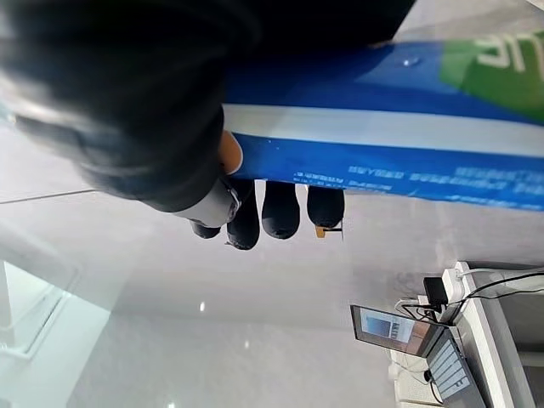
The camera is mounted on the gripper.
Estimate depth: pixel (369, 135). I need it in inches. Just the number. 3.1
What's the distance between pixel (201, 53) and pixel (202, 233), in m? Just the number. 0.091
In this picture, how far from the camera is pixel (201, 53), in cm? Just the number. 6.5
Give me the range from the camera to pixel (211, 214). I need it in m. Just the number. 0.117
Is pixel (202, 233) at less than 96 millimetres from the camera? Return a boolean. False
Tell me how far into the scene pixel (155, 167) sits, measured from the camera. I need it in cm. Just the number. 7.7
